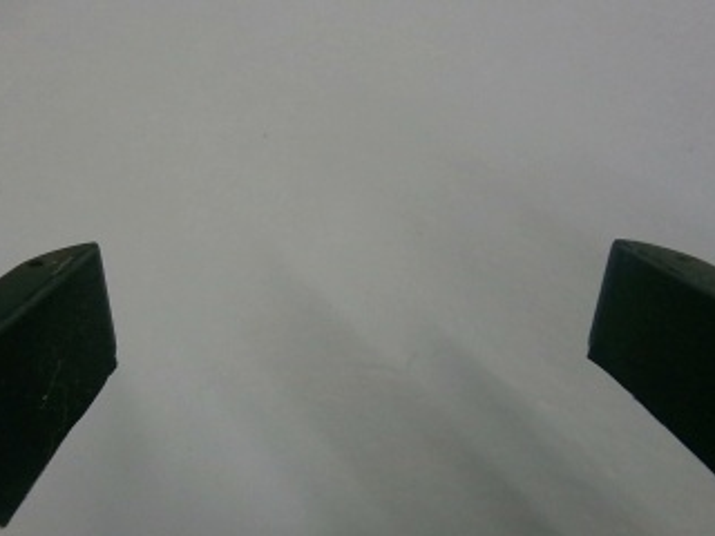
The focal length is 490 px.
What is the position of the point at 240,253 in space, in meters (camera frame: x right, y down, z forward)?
(-0.039, -0.005, 0.159)

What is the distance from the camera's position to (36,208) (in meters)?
0.171

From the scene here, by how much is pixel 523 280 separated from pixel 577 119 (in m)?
0.071

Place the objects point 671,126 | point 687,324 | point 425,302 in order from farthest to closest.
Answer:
point 671,126 → point 425,302 → point 687,324

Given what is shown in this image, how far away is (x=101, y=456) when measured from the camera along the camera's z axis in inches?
5.11

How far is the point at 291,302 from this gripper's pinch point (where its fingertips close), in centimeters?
4.2

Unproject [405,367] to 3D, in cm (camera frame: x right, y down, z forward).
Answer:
(1.3, 2.8, 14.0)

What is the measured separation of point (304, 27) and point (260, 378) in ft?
0.517

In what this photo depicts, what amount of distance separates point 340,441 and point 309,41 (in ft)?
0.543

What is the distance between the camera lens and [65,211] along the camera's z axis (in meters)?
0.170

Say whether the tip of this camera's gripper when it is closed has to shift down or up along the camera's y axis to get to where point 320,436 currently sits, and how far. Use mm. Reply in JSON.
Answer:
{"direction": "down", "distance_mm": 37}

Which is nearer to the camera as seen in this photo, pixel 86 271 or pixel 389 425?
pixel 86 271

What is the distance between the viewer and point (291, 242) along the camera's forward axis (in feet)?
0.526

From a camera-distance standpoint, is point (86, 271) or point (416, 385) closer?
point (86, 271)

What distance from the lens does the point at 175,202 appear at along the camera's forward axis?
17.0cm

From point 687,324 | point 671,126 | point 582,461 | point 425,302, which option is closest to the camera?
point 687,324

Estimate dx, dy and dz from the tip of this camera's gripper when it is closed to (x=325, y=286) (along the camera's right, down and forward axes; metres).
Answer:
(-0.009, -0.003, 0.039)

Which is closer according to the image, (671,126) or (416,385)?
(416,385)

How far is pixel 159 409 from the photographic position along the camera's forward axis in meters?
0.136

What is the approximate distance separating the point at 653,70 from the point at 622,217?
6.7 centimetres

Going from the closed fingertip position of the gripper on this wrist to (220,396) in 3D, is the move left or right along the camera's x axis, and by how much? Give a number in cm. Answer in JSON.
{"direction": "left", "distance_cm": 3.9}

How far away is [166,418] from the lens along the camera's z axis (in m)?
0.134

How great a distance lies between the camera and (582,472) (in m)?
0.126

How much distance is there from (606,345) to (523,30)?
0.161 meters

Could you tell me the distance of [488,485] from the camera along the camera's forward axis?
12.5 cm

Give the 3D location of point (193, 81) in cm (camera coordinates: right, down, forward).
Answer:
(-7.0, -7.9, 20.1)

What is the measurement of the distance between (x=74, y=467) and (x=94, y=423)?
0.041 ft
